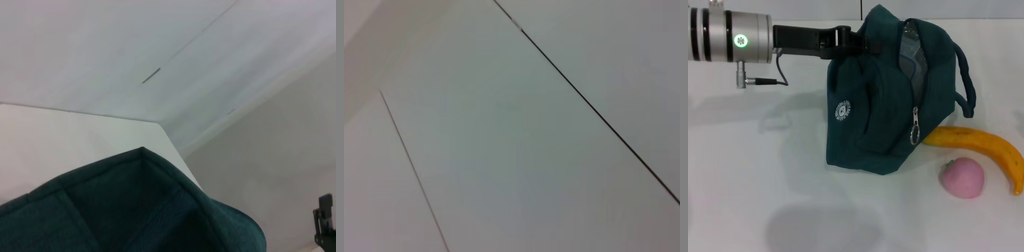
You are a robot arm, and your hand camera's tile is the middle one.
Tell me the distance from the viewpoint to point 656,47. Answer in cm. Roughly 46 cm from the viewpoint.
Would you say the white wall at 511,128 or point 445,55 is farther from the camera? Point 445,55 lies farther out.
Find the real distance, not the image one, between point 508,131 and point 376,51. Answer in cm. approx 43 cm
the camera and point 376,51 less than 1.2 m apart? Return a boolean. true
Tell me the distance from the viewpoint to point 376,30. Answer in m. Looks like 0.80 m.
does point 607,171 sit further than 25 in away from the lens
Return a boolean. false
